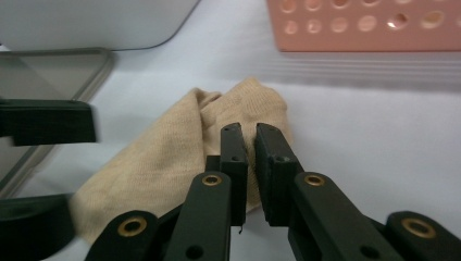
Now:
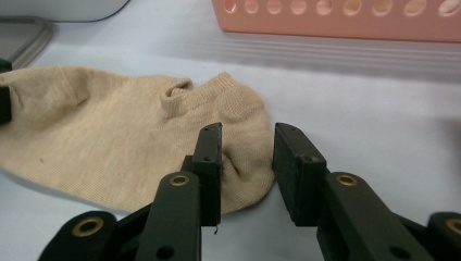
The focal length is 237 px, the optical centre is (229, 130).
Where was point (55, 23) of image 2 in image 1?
[116, 51]
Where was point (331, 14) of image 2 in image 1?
[404, 28]
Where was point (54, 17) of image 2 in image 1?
[116, 46]
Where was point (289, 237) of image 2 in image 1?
out of view
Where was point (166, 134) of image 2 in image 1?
hidden
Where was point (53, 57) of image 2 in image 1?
[117, 83]
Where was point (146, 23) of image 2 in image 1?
[199, 47]
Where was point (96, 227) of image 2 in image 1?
on the gripper
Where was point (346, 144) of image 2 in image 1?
[440, 173]
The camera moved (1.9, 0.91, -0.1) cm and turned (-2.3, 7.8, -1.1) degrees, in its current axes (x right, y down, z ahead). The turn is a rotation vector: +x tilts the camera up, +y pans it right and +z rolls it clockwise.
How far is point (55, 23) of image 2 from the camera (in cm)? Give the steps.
In image 1: (116, 51)
Lens distortion: small
Without the rotation = (116, 51) rotated by (2.3, -7.8, 1.1) degrees = (73, 31)
Parallax in x = 73 - 55 = 18 px
Pixels from centre = 73 - 229 = -156 px
Depth = (focal length * move right - pixels from centre * move ahead) / parallax = (237 * 1.9 - (-156) * (-0.1)) / 18 = (450.3 - 15.6) / 18 = 434.7 / 18 = 24.1 cm
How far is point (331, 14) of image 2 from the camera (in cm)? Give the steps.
In image 1: (404, 28)
Lens distortion: small
Without the rotation = (404, 28) rotated by (2.3, -7.8, 1.1) degrees = (363, 29)
Parallax in x = 363 - 331 = 32 px
Pixels from centre = 363 - 229 = 134 px
Depth = (focal length * move right - pixels from centre * move ahead) / parallax = (237 * 1.9 - 134 * (-0.1)) / 32 = (450.3 - (-13.4)) / 32 = 463.7 / 32 = 14.5 cm
